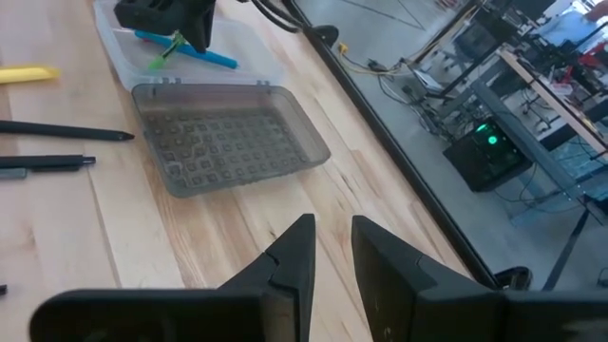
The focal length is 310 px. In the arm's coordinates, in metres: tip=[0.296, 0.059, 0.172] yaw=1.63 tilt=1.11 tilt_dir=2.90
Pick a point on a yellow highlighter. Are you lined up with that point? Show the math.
Yellow highlighter: at (17, 72)
Spot straight below the gripper: (191, 328)
Error right in the image ≈ -0.202 m
Error up in the image ≈ 0.192 m
Image right, in the arm's axes = (cos(yaw), sin(yaw)) = (cos(1.63), sin(1.63)) = (-0.059, 0.998)
Image up, in the arm's axes = (-sin(yaw), cos(yaw)) = (-0.998, -0.059)
Move = error right × image right + error up × image up = -0.202 × (-0.059, 0.998) + 0.192 × (-0.998, -0.059) = (-0.180, -0.213) m
Target = tip + move = (0.296, 0.059) + (-0.180, -0.213) = (0.116, -0.154) m
Length of the move = √((-0.180)² + (-0.213)²) = 0.279 m
Lined up (within 0.02 m)? 0.279 ≥ 0.02, so no
